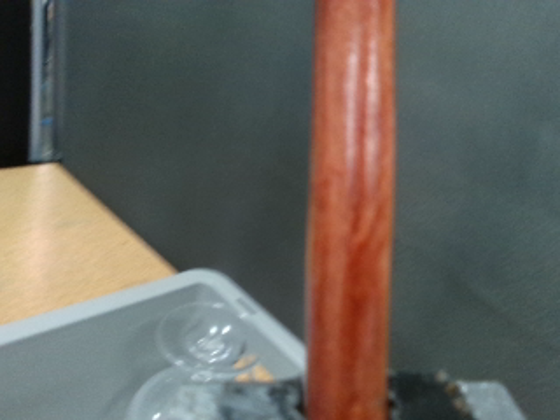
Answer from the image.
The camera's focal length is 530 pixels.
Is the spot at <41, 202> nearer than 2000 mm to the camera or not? yep
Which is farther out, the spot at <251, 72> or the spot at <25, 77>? the spot at <25, 77>
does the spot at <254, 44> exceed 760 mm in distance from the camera nope
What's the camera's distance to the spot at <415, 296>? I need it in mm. about 473 mm
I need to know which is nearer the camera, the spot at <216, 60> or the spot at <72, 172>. the spot at <216, 60>
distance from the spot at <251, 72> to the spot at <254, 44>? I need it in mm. about 28 mm
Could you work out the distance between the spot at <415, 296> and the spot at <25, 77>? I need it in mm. about 710 mm
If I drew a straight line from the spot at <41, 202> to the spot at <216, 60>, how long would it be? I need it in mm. about 366 mm
